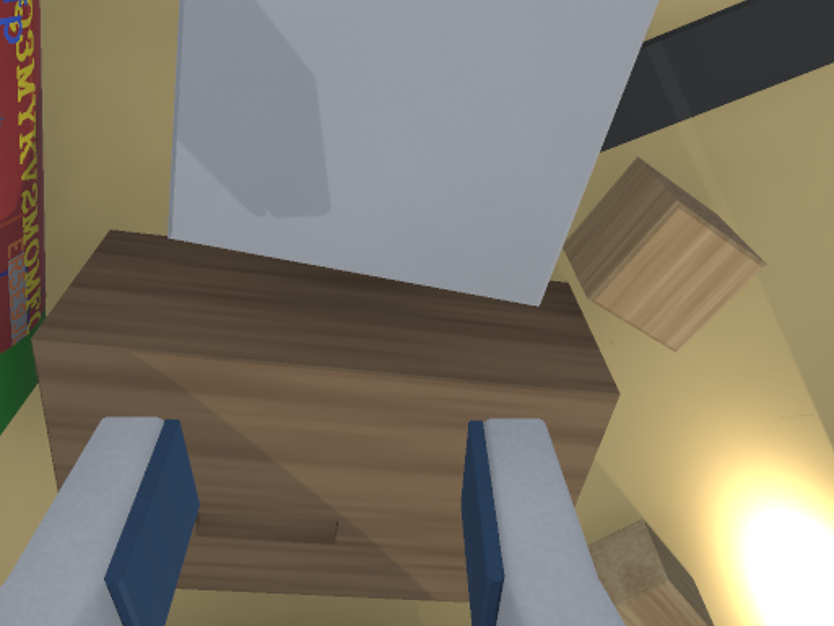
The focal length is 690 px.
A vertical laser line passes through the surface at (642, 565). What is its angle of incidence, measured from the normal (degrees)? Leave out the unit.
90
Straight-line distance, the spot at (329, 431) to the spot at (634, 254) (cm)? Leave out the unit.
7.5
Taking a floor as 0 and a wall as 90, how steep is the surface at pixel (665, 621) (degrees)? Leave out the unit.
0
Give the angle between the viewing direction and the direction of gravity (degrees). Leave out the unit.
32
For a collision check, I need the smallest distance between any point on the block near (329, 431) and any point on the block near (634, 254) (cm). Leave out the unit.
0.8
